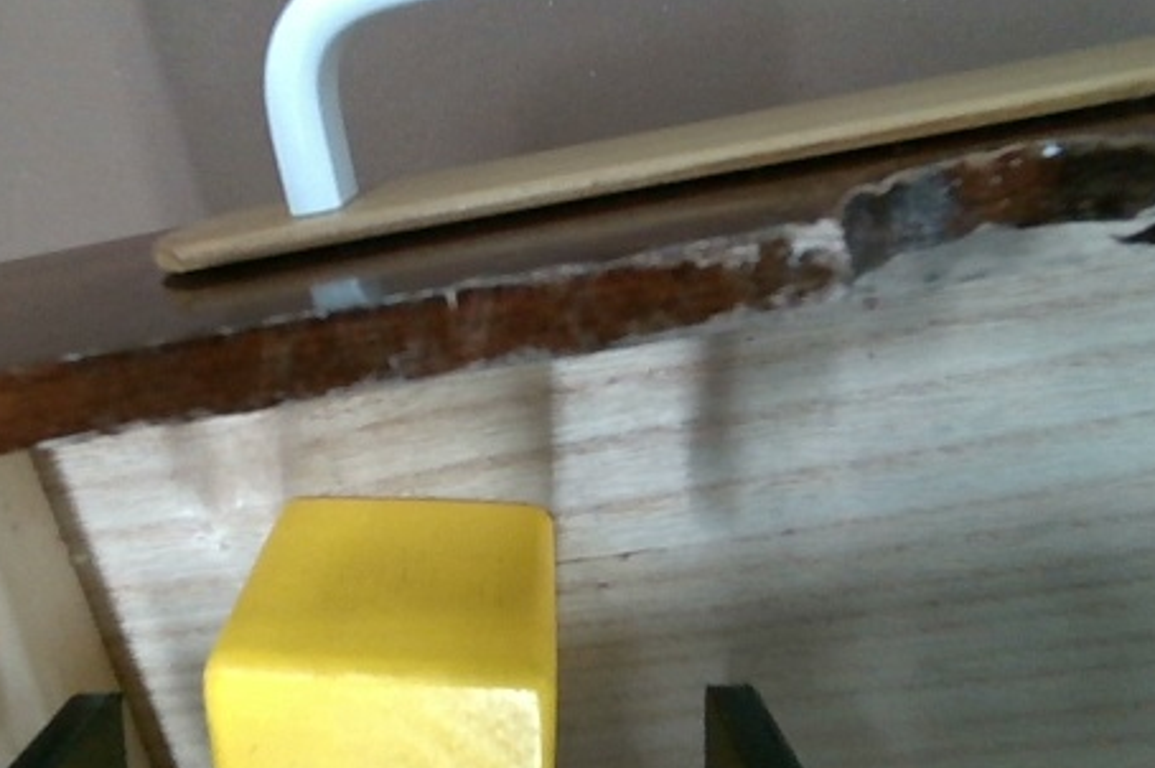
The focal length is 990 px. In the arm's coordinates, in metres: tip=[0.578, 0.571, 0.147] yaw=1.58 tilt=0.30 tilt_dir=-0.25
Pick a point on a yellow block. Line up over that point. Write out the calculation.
Yellow block: at (390, 713)
Going straight down, the gripper lands at: (417, 705)
Gap right in the picture: about -0.001 m
Gap up in the picture: about 0.020 m
Picture right, in the arm's axes = (cos(yaw), sin(yaw)) = (cos(1.58), sin(1.58)) = (-0.009, 1.000)
Picture up, in the arm's axes = (-sin(yaw), cos(yaw)) = (-1.000, -0.009)
Move = gap right * picture right + gap up * picture up = -0.001 * (-0.009, 1.000) + 0.020 * (-1.000, -0.009) = (-0.020, -0.001) m
Target = tip + move = (0.578, 0.571) + (-0.020, -0.001) = (0.558, 0.570) m
Length of the move = sqrt((-0.020)^2 + (-0.001)^2) = 0.02002 m
Lined up to begin with (within 0.02 m)? 0.02002 >= 0.02, so no
